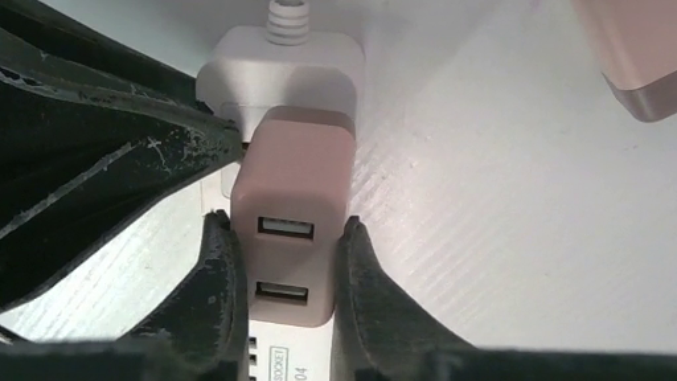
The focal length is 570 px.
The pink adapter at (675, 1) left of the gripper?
No

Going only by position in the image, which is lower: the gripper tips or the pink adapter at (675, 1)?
The gripper tips

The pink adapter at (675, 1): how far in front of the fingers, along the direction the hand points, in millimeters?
42 millimeters

